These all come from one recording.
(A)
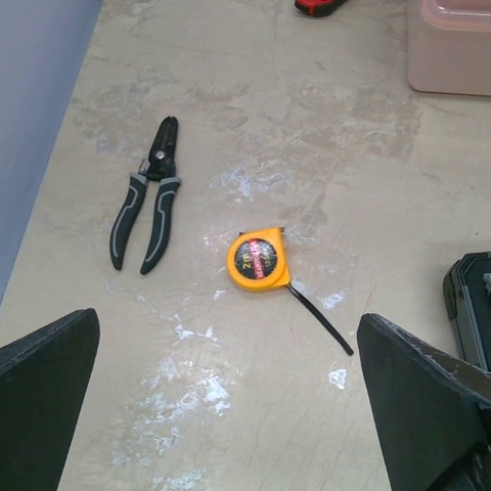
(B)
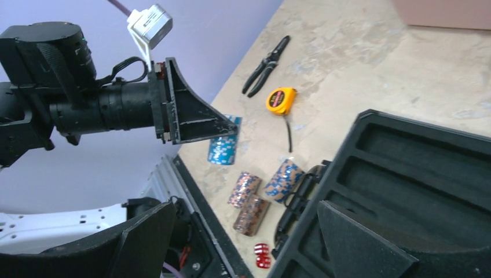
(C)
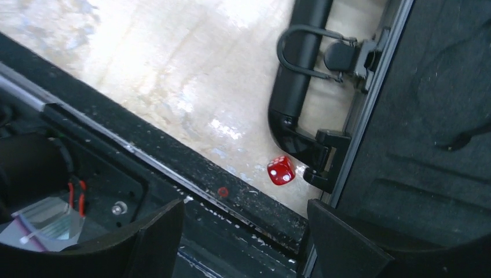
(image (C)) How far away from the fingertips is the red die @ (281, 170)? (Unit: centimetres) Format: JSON {"answer_cm": 5.7}
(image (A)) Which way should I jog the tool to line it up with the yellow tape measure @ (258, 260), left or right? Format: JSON {"answer": "right"}
